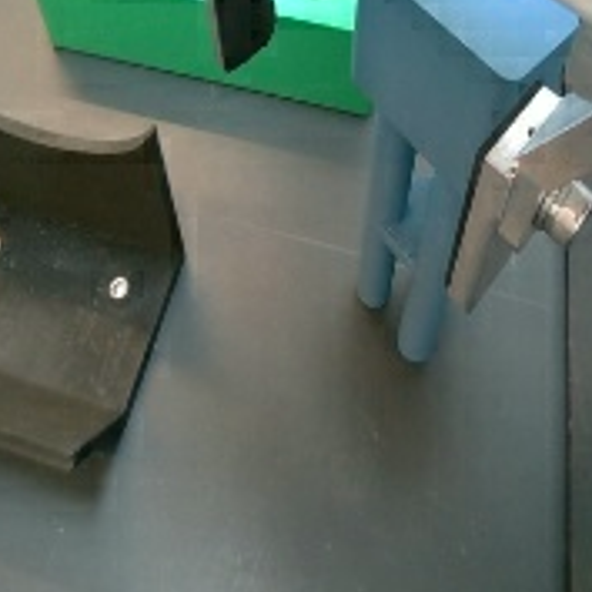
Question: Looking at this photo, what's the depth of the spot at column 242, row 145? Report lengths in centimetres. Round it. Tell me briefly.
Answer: The spot at column 242, row 145 lies at roughly 33 cm from the camera.

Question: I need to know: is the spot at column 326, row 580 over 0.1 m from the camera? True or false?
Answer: True.

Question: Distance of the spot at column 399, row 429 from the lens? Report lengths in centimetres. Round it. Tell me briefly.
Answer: The z-distance from the camera to the spot at column 399, row 429 is 25 cm.

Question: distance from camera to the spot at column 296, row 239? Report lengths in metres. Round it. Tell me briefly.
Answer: In this image, the depth of the spot at column 296, row 239 is roughly 0.30 m.

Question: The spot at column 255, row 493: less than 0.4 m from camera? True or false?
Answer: True.

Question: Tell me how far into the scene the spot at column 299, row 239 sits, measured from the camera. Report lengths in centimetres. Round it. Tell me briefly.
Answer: The distance between the lens and the spot at column 299, row 239 is 30 cm.

